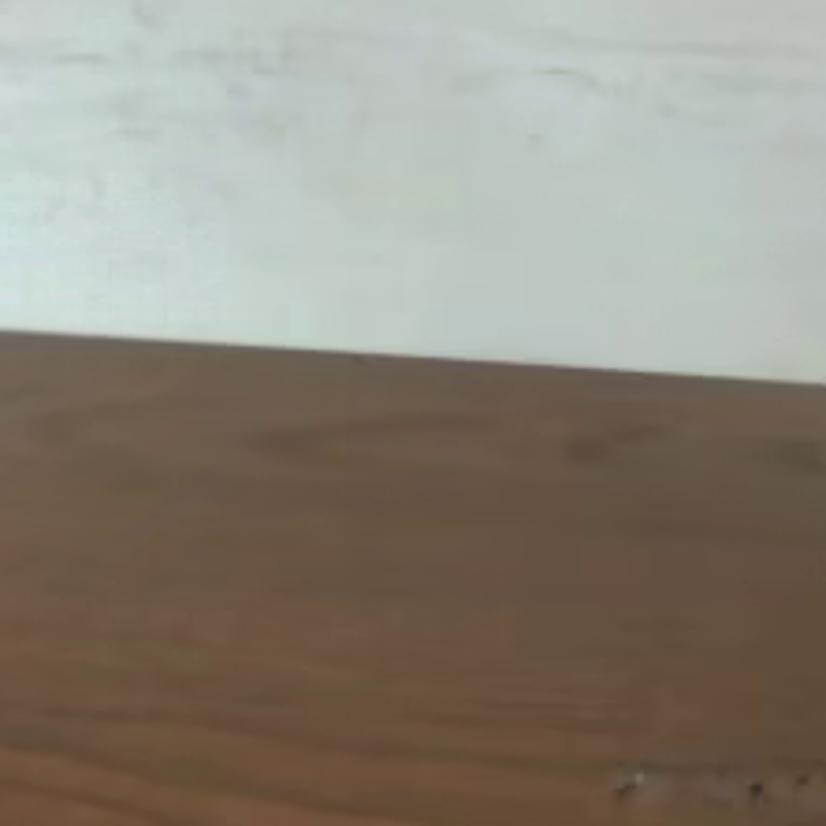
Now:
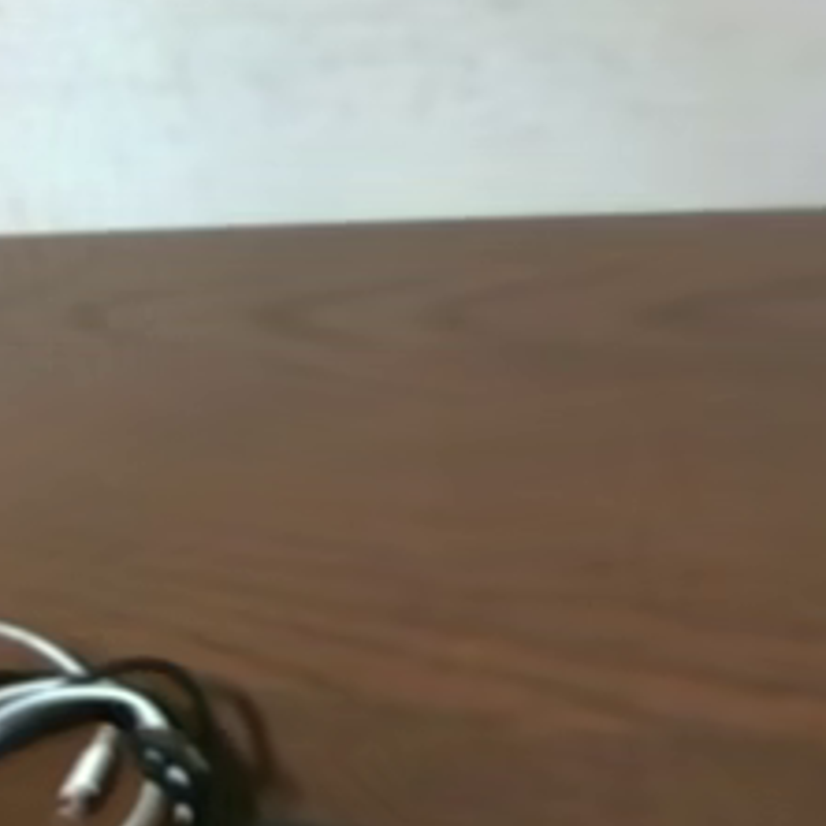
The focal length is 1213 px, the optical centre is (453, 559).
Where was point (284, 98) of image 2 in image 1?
out of view
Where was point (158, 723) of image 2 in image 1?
out of view
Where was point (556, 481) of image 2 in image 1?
[152, 599]
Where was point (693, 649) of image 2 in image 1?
[274, 768]
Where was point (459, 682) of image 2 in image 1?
[29, 802]
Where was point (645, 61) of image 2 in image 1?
[270, 205]
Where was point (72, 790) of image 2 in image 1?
out of view
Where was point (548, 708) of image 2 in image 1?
out of view
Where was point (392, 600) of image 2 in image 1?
out of view
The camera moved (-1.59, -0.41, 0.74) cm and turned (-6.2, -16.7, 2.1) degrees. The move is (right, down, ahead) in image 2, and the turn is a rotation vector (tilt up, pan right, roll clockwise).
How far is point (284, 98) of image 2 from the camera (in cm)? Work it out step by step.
Same point in image 1: out of view, so can't triangulate
Depth by eye ≈ 63.9 cm
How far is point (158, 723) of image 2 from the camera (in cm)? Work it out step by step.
Same point in image 1: out of view, so can't triangulate
Depth by eye ≈ 34.3 cm
